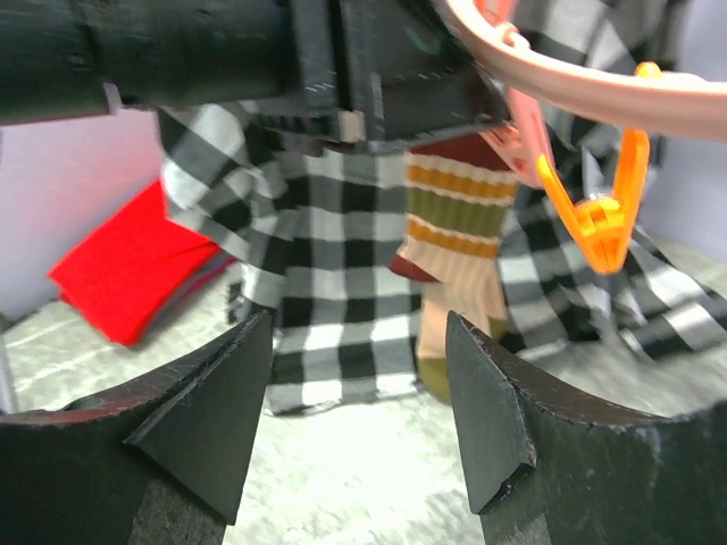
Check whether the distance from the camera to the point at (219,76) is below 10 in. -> Yes.
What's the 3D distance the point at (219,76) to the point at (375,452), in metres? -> 0.375 m.
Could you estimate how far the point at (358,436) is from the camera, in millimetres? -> 439 mm.
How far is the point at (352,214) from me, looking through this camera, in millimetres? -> 503 mm.
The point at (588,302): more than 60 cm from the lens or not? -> No.
